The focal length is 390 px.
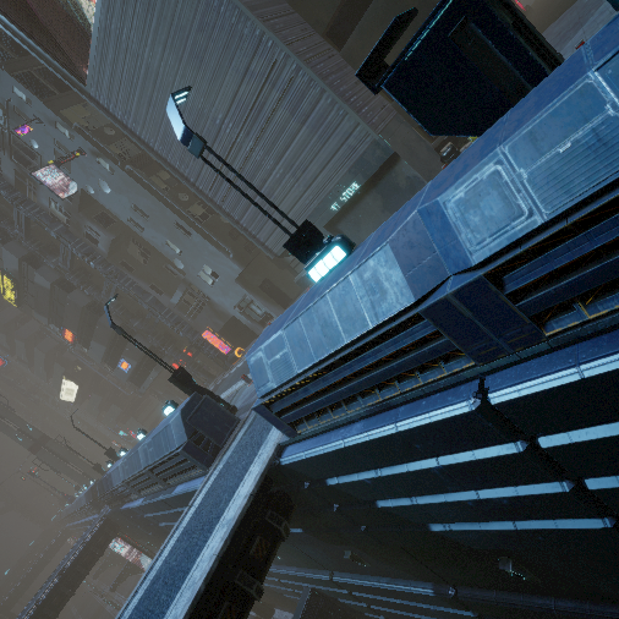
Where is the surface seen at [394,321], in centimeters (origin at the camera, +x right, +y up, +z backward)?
(121, -15, -545)

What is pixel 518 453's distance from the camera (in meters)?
5.34

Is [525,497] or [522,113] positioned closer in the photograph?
[522,113]

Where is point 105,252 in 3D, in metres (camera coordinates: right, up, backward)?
(-15.98, 4.63, -31.84)

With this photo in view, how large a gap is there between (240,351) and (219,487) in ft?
58.2

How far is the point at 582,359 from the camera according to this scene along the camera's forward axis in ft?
13.3

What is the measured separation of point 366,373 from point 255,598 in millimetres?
6686

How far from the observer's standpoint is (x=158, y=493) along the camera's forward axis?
65.7 ft

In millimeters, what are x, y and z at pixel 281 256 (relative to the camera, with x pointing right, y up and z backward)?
(-1434, 2979, -21420)

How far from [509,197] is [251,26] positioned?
14119 millimetres

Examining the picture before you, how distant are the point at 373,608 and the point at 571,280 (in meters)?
16.1

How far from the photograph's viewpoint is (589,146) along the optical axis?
3219 mm

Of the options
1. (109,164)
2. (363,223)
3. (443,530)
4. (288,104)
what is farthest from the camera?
(109,164)

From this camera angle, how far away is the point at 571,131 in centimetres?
330

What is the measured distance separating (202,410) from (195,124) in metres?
12.6

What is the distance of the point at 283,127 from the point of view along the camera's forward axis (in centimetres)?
1591

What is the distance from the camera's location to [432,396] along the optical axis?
5967 mm

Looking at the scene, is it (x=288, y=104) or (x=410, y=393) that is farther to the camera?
(x=288, y=104)

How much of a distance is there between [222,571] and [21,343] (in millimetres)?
57895

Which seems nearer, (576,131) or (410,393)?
(576,131)

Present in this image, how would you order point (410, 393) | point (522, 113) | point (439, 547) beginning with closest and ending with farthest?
point (522, 113) → point (410, 393) → point (439, 547)

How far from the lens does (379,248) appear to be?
5378 mm

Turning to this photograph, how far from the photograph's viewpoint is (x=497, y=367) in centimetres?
504
